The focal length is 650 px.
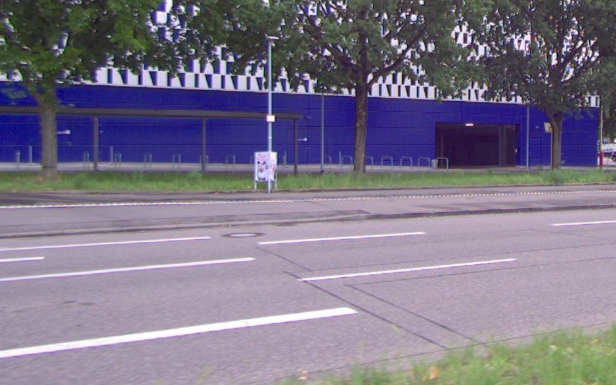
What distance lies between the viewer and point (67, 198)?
17.1 m

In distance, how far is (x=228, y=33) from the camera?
25.2 metres

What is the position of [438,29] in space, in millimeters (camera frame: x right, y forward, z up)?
(4940, 24060, 5984)

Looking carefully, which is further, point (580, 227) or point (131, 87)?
point (131, 87)

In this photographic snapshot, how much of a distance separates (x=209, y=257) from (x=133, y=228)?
4.81 m

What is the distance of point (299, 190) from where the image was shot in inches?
787

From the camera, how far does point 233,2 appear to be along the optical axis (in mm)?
24021

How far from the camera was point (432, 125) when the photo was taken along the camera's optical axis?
43327mm

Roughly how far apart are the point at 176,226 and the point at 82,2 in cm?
1194

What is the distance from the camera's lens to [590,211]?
14.5 meters

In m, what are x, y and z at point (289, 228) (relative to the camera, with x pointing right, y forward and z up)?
(-0.31, 12.49, -0.64)

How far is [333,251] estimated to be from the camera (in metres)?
9.01

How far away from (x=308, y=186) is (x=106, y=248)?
11.2m

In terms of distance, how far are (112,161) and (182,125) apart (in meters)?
7.09

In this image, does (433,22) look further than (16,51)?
Yes

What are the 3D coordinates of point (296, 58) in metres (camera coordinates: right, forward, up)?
(-0.39, 25.48, 5.02)

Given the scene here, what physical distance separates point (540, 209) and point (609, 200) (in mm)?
3817

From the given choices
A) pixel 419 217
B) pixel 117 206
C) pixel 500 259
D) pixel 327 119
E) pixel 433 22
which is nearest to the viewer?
pixel 500 259

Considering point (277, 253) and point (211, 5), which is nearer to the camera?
point (277, 253)

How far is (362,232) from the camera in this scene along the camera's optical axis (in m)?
11.1

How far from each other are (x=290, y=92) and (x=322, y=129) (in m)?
2.94

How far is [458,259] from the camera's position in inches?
320

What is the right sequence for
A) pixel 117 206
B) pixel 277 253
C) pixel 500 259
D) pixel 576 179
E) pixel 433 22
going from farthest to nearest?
1. pixel 576 179
2. pixel 433 22
3. pixel 117 206
4. pixel 277 253
5. pixel 500 259
